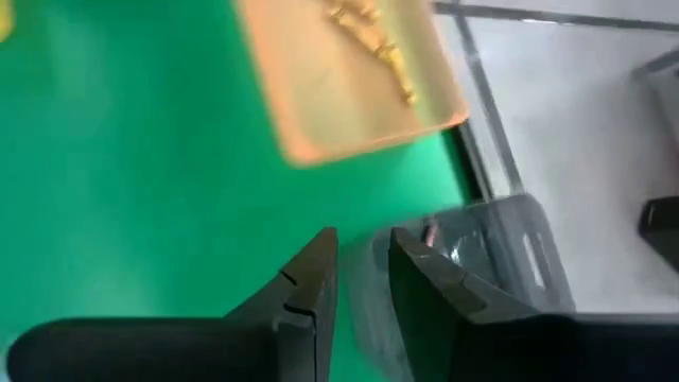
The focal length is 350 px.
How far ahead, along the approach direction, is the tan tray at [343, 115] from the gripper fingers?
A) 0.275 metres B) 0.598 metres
A
